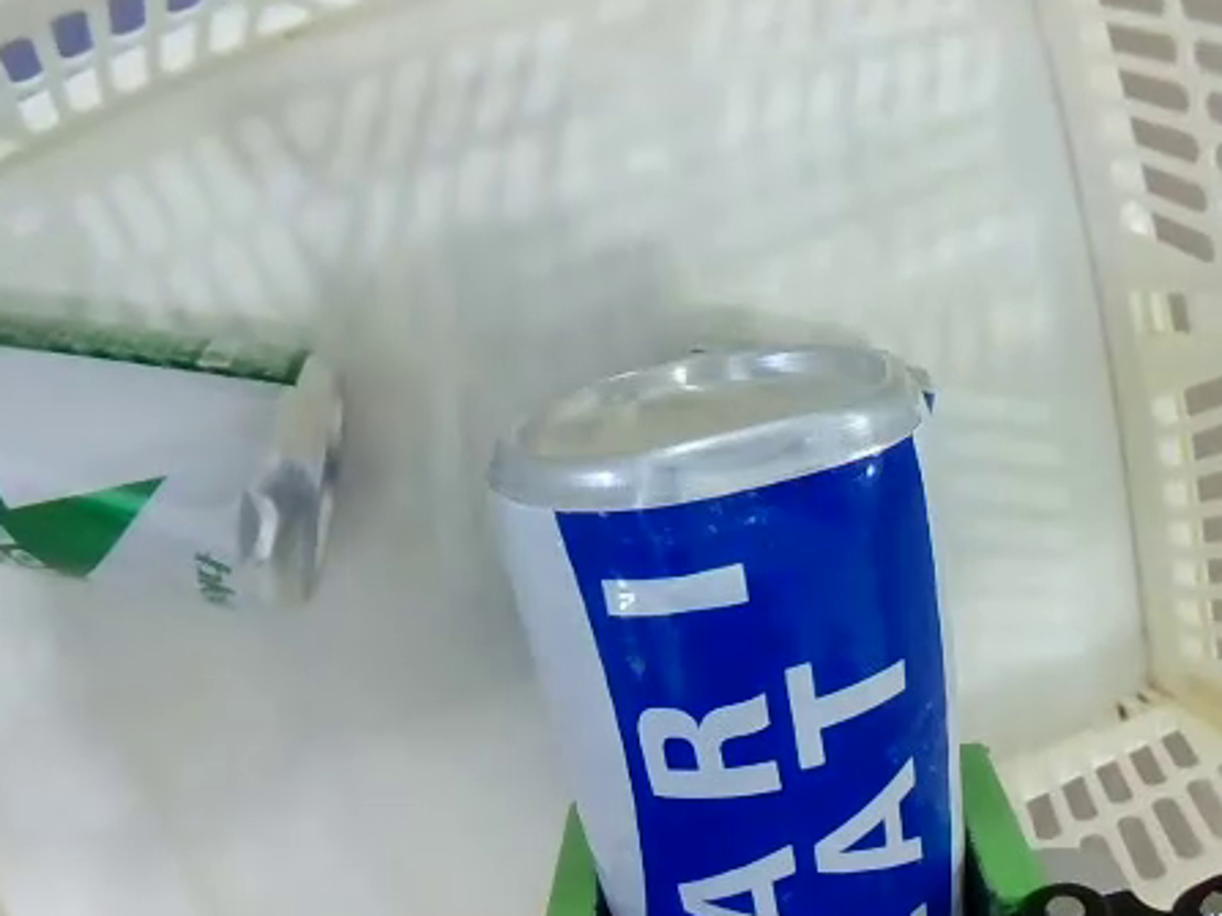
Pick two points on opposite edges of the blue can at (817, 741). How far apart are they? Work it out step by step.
Actual span ~ 4.6 cm
Edge pixels: (566, 759), (954, 732)
Span in the image = sqrt((954 - 566)**2 + (759 - 732)**2) = 389 px
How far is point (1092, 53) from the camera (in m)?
0.218
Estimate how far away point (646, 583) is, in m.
0.099
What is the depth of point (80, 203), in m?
0.176
